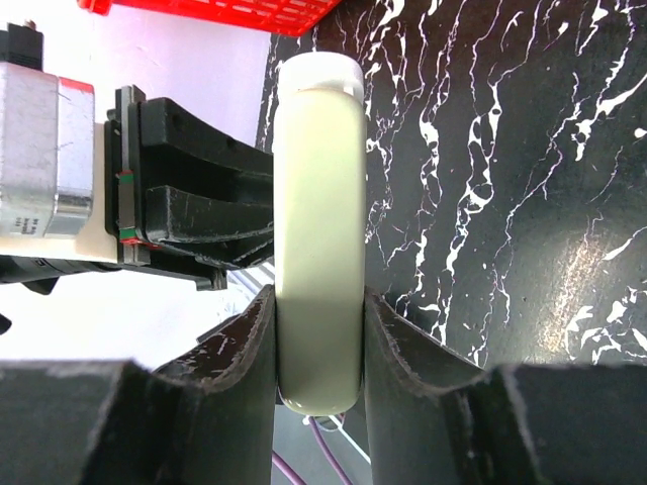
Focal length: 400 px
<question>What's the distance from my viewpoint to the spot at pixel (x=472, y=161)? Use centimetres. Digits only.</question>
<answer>32.4</answer>
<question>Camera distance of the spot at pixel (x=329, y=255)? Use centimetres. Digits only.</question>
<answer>12.2</answer>
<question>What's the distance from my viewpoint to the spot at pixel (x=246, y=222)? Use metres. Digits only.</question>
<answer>0.191</answer>
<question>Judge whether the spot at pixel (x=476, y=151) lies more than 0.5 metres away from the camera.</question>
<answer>No</answer>
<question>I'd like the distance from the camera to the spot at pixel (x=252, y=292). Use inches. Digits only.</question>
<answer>24.4</answer>
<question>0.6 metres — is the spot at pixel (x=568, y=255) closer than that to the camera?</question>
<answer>Yes</answer>
